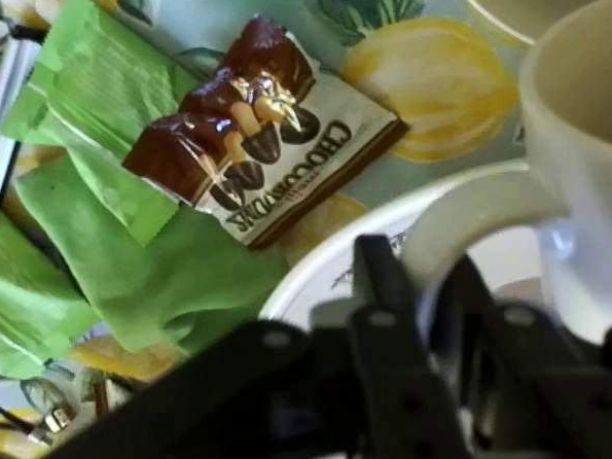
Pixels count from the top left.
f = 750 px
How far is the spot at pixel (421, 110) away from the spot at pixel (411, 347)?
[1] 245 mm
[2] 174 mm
1
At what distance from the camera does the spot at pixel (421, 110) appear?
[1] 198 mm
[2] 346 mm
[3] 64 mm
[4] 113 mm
2
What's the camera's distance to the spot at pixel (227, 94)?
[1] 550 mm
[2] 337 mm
2
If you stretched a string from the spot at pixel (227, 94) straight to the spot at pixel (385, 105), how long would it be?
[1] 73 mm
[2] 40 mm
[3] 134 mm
1
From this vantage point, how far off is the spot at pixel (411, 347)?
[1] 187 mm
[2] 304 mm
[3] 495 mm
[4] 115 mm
4
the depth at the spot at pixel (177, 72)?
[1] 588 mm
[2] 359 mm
2
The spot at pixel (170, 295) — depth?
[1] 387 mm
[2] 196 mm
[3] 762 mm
1
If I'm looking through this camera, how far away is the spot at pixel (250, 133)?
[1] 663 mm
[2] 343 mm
2
